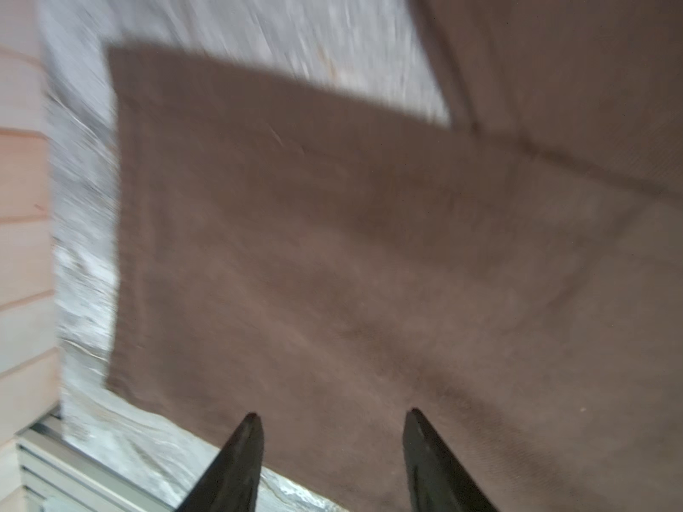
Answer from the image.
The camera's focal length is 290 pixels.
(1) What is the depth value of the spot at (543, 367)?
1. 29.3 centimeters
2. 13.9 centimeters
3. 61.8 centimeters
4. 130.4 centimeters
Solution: 2
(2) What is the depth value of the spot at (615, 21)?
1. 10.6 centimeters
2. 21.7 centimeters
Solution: 1
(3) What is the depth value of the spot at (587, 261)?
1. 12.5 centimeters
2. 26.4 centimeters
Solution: 1
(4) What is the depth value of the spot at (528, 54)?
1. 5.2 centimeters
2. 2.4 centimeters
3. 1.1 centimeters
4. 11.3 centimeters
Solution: 4
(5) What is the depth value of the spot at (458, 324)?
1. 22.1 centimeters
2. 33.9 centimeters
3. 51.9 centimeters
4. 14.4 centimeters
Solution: 4
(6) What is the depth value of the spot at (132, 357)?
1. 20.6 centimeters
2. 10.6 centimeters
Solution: 1
